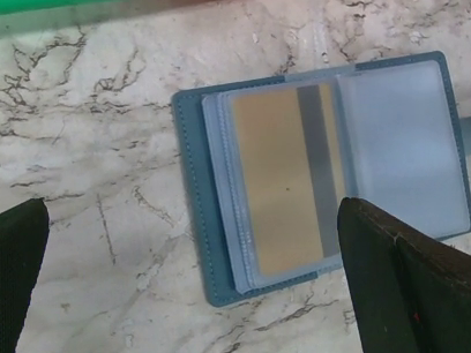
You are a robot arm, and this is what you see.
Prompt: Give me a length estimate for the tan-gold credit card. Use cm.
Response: 8.6

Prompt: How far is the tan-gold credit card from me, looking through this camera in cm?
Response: 24.1

